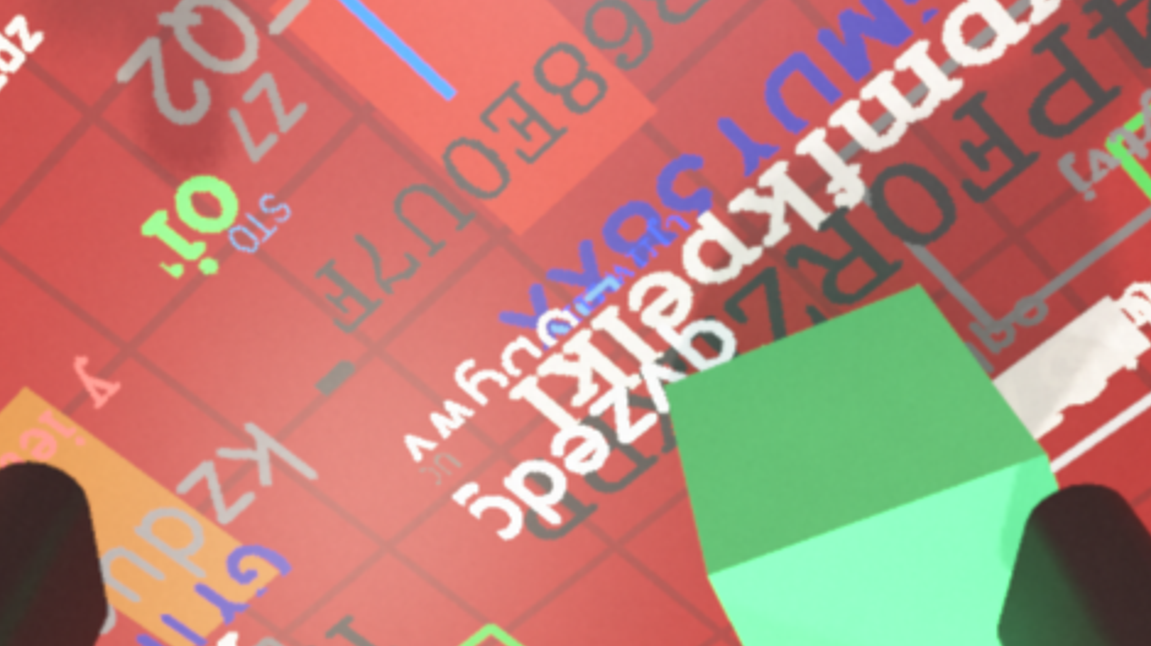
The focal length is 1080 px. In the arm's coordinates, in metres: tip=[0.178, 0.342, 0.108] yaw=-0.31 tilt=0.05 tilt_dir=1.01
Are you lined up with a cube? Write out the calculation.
Cube: pixel (865, 534)
Spot straight below the gripper: (543, 342)
Error right in the image ~ 0.033 m
Error up in the image ~ -0.001 m
Image right, in the arm's axes = (cos(yaw), sin(yaw)) = (cos(-0.31), sin(-0.31)) = (0.952, -0.305)
Image up, in the arm's axes = (-sin(yaw), cos(yaw)) = (0.305, 0.952)
Move = error right * image right + error up * image up = 0.033 * (0.952, -0.305) + (-0.001) * (0.305, 0.952) = (0.031, -0.011) m
Goal = tip + move = (0.178, 0.342) + (0.031, -0.011) = (0.209, 0.331) m
Distance to move = sqrt(0.031**2 + (-0.011)**2) = 0.033 m
Lined up (within 0.02 m)? 0.033 >= 0.02, so no
